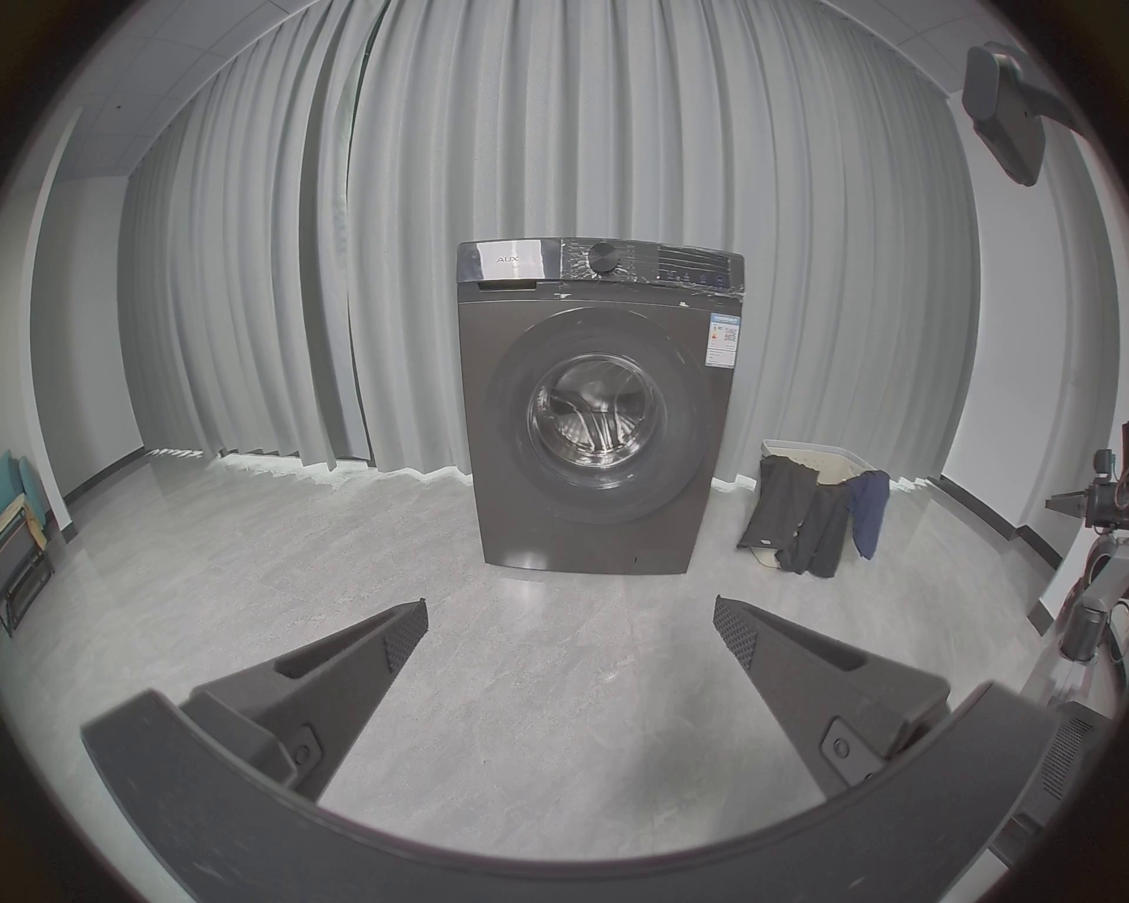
[INFO] the grey washing machine - width: 23 inches
[INFO] camera depth of the dark grey garment @ [785, 481]: 28 inches
[INFO] spatial distance the cream laundry basket @ [837, 465] to the grey washing machine @ [601, 349]: 39 inches
